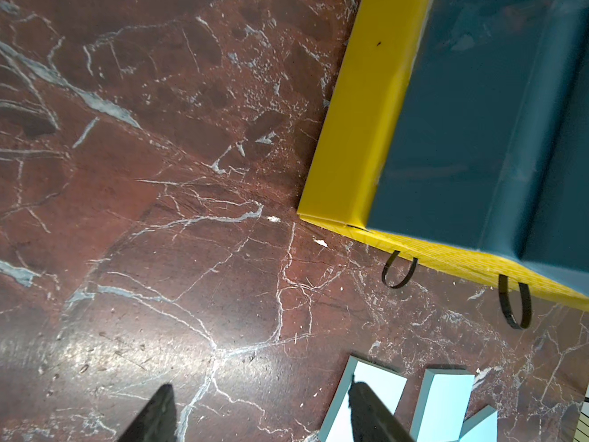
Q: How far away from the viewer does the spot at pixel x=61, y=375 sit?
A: Relative to the camera, the spot at pixel x=61, y=375 sits at a depth of 17.0 centimeters.
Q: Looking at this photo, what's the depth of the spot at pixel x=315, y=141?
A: The camera's distance to the spot at pixel x=315, y=141 comes out to 24.6 centimeters.
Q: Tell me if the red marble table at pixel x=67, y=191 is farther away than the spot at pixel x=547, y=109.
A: yes
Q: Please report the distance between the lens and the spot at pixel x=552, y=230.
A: The distance between the lens and the spot at pixel x=552, y=230 is 11.1 centimeters.
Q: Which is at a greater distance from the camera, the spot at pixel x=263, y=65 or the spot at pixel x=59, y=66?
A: Between the spot at pixel x=263, y=65 and the spot at pixel x=59, y=66, the greater distance from the camera belongs to the spot at pixel x=263, y=65.
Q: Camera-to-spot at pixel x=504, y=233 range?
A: The scene depth at the spot at pixel x=504, y=233 is 11.9 centimeters.
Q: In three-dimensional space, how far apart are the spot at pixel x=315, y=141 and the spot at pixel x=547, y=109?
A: The estimated distance from the spot at pixel x=547, y=109 to the spot at pixel x=315, y=141 is 14.8 centimeters.
